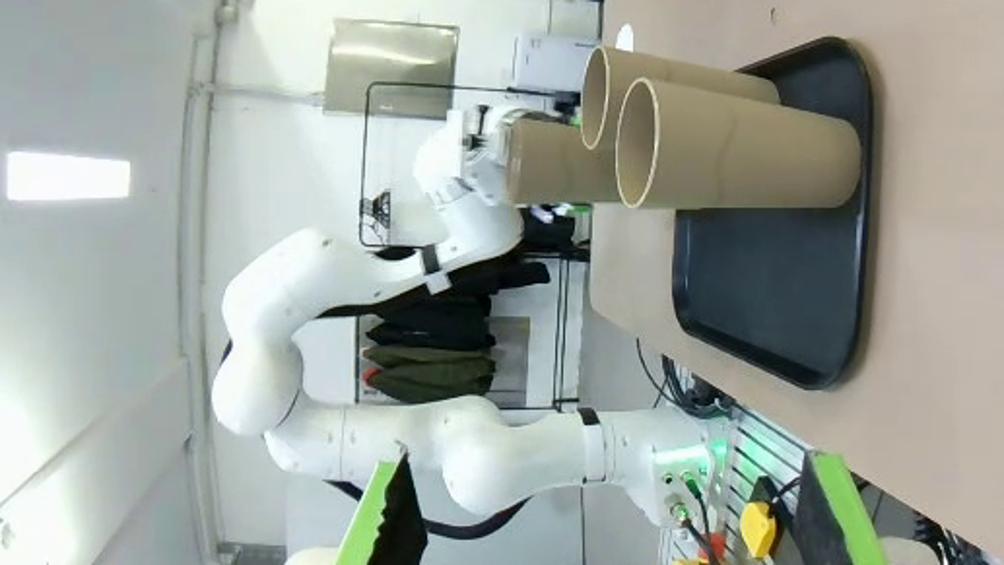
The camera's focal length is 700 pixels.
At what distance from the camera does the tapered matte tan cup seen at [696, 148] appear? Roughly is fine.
42 cm.
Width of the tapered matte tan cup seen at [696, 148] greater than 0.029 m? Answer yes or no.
yes
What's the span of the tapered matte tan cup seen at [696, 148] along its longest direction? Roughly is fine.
I'd say 17 cm.
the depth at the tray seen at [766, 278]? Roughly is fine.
It's 60 cm away.
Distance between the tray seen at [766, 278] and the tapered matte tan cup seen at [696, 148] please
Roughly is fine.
I'd say 22 cm.
